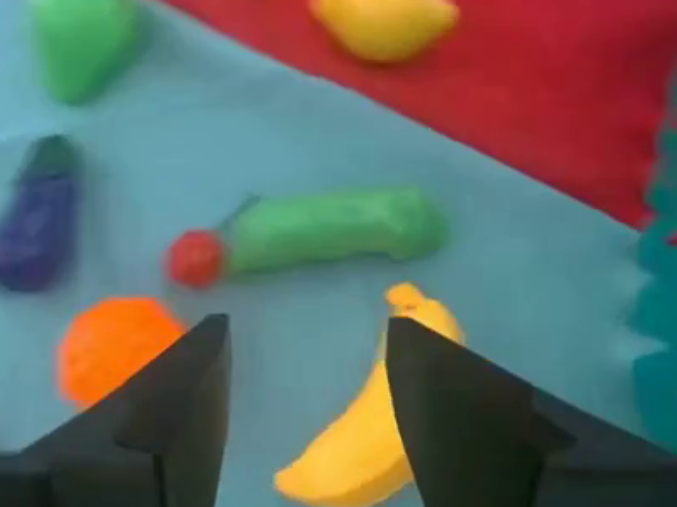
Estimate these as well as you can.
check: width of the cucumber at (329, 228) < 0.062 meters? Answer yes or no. Yes
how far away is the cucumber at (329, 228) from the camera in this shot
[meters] The cucumber at (329, 228) sits about 0.220 meters away.
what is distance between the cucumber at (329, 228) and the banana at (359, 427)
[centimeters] 7.6 centimeters or so.
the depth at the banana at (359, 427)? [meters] Roughly 0.199 meters.
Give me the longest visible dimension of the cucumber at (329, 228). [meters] I'd guess 0.093 meters.
